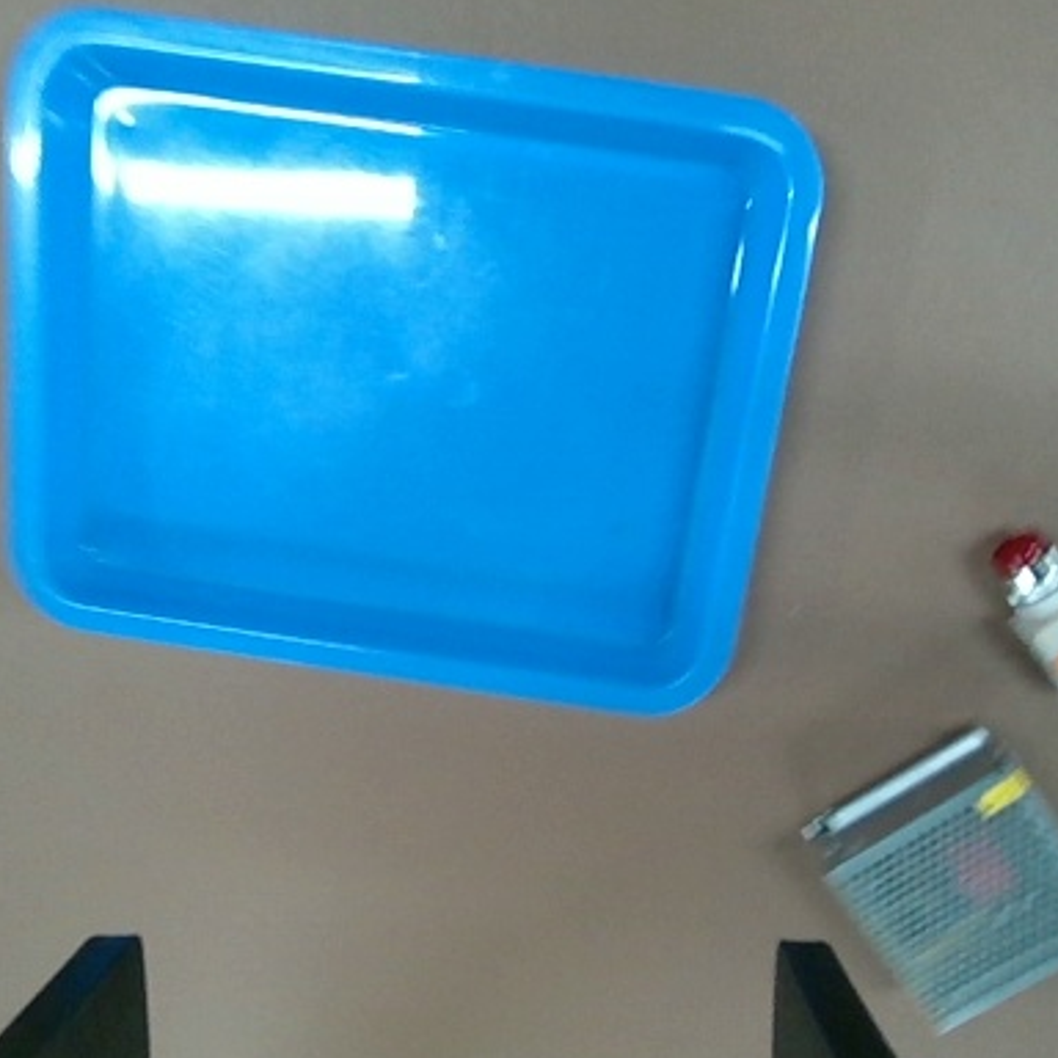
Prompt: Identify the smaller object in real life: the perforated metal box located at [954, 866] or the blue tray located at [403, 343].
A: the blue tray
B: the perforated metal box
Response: B

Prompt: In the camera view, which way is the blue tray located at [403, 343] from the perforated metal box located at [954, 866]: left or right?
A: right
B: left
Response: B

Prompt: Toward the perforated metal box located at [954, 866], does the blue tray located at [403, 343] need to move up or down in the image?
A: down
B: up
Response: A

